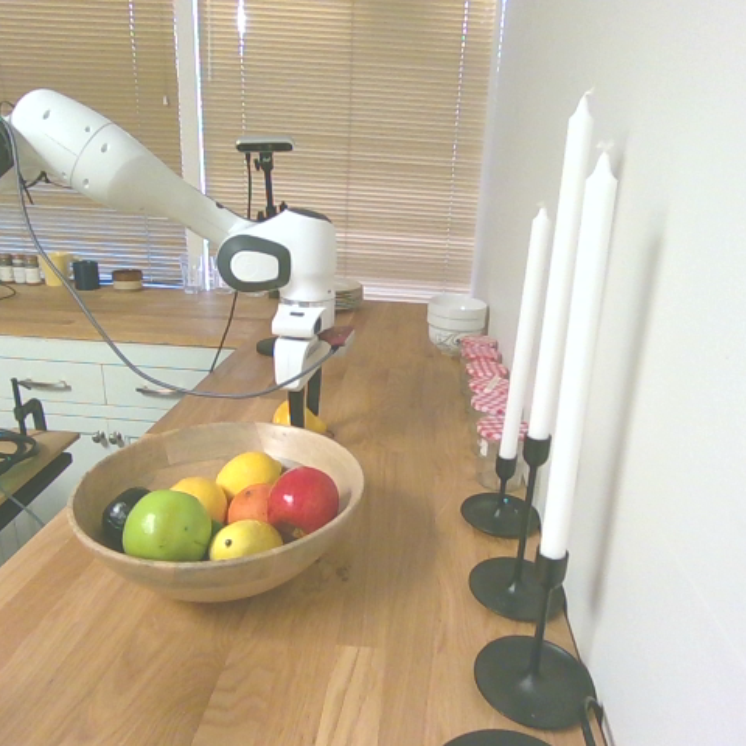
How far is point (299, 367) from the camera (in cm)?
88.4
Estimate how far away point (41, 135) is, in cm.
80.5
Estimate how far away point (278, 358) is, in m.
0.887
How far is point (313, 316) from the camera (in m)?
0.902
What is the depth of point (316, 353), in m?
0.971
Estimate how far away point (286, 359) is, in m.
0.885
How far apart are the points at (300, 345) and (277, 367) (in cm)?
4.8
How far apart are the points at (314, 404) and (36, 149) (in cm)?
54.7
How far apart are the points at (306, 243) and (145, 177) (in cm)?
24.4
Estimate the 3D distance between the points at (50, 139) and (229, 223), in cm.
27.0
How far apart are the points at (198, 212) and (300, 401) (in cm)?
34.2
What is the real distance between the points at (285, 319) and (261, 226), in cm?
14.0
